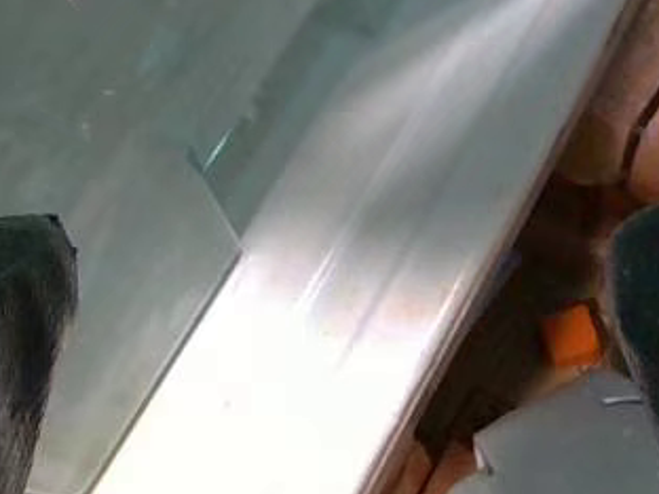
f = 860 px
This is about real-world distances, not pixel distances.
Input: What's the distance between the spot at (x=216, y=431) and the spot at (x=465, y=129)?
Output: About 14 cm, straight-line.
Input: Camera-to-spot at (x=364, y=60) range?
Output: I'd estimate 32 cm.
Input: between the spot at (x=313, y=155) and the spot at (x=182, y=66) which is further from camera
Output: The spot at (x=313, y=155), by depth.
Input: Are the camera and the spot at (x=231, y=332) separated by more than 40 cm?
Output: no
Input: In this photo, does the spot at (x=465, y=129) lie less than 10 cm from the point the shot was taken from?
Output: no
